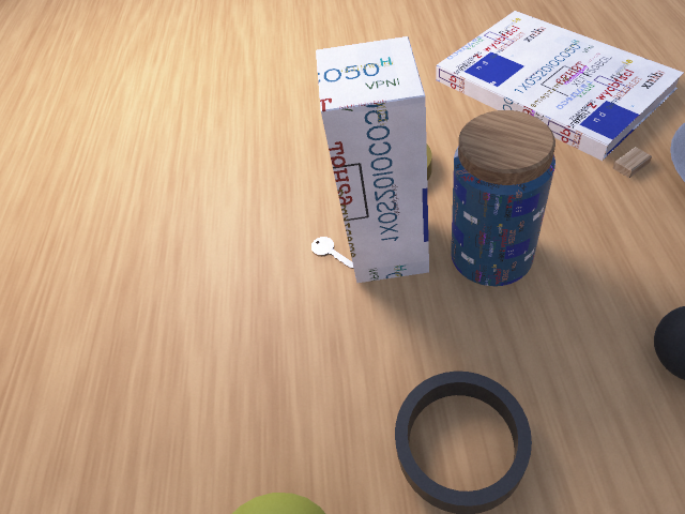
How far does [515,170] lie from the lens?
356 millimetres

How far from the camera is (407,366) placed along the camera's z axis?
43.0cm

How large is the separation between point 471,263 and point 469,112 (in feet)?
0.793

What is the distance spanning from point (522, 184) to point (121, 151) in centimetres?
48.7

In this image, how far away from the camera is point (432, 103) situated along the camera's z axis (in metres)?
0.631

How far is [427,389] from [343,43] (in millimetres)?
524

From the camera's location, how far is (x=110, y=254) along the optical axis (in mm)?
553

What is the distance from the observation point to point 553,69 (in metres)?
0.606

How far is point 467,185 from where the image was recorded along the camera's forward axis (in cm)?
38.3

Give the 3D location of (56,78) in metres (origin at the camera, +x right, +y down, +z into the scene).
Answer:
(-0.398, -0.249, 0.774)

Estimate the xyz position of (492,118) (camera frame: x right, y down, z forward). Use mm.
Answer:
(112, -103, 390)

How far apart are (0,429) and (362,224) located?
1.101ft

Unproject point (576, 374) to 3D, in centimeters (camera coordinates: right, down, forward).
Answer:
(18.2, 9.1, 40.5)

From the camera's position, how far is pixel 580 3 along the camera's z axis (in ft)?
2.365

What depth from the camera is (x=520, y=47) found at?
640mm

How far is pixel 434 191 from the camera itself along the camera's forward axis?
1.785ft

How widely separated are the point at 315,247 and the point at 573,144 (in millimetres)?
294
